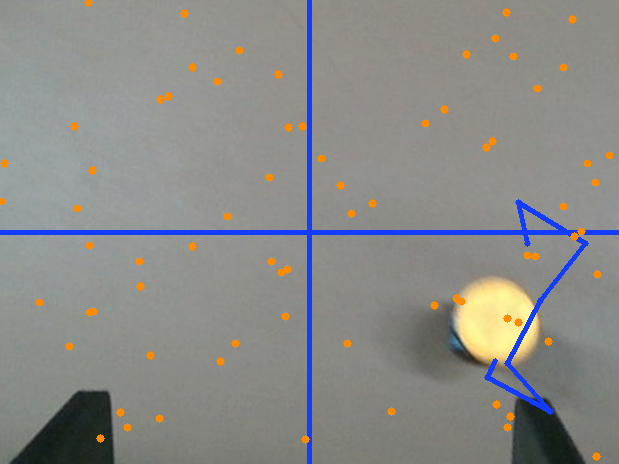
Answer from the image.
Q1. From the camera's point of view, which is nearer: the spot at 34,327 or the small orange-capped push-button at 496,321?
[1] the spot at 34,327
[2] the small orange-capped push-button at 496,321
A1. [2] the small orange-capped push-button at 496,321

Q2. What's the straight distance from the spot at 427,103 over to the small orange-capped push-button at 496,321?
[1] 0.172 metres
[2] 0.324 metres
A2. [1] 0.172 metres

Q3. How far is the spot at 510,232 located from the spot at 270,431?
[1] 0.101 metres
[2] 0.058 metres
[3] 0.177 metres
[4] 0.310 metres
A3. [3] 0.177 metres

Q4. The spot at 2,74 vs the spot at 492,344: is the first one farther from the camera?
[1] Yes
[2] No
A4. [1] Yes

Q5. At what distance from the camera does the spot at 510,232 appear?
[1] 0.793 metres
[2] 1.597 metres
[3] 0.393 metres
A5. [3] 0.393 metres

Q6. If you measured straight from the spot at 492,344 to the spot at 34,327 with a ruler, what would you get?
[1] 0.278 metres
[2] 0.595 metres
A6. [1] 0.278 metres

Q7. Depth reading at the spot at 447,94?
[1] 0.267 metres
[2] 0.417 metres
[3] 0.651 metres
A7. [2] 0.417 metres

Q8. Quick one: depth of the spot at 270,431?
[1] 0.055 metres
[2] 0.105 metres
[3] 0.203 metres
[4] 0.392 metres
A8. [4] 0.392 metres

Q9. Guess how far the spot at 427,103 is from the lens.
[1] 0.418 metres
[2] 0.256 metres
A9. [1] 0.418 metres

